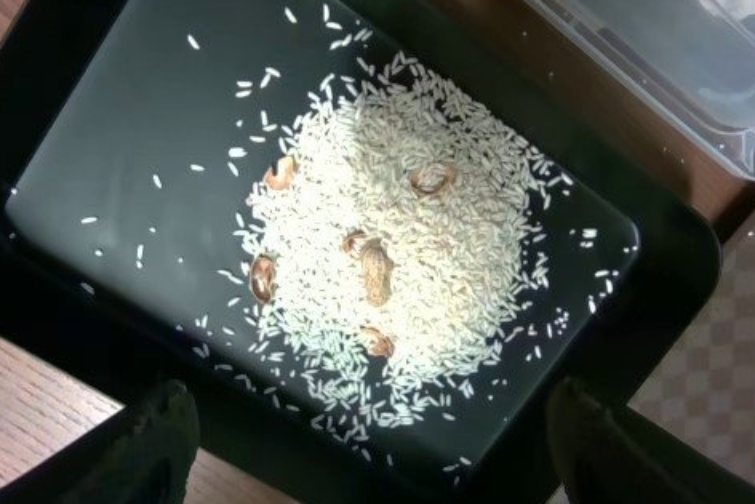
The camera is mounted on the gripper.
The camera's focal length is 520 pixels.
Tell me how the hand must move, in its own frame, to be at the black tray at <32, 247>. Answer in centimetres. left: 14.4 cm, down: 3.4 cm and forward: 12.3 cm
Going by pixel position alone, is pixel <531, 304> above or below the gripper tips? above
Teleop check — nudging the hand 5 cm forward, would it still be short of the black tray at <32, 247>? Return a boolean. true
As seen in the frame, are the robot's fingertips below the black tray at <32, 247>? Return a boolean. true
